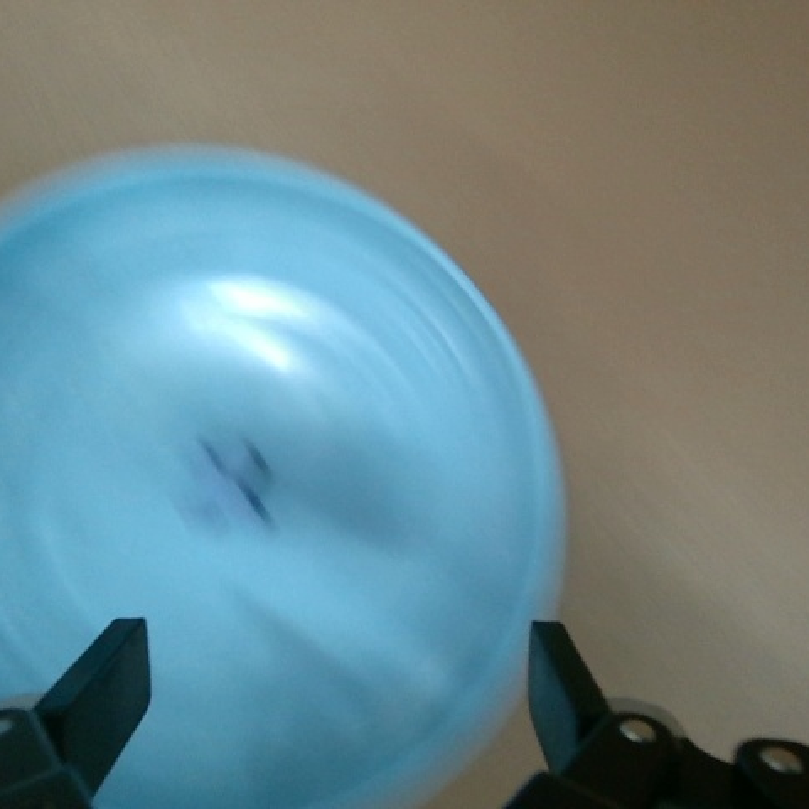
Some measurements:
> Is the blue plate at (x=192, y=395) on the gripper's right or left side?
left
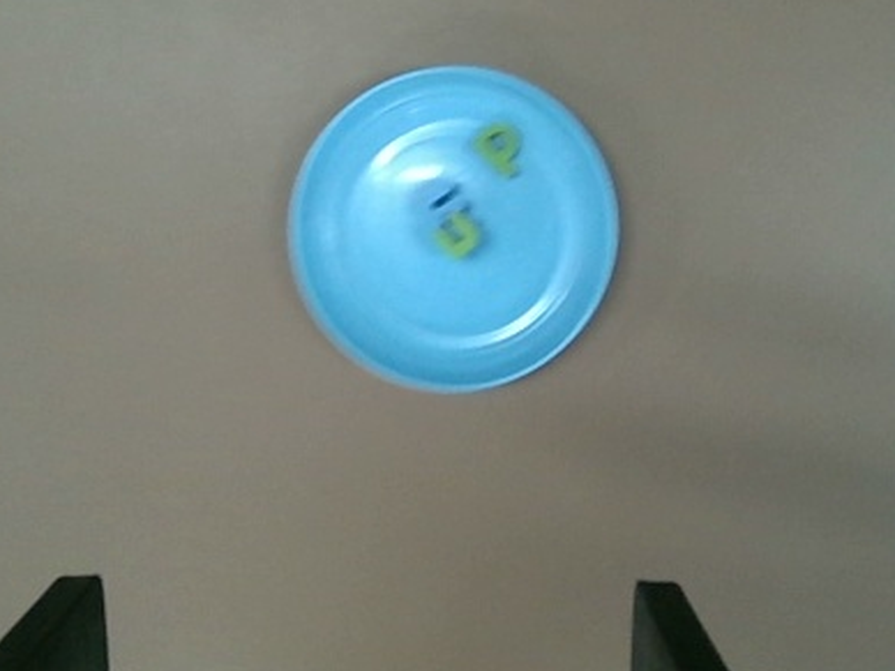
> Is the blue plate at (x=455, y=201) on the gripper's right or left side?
right
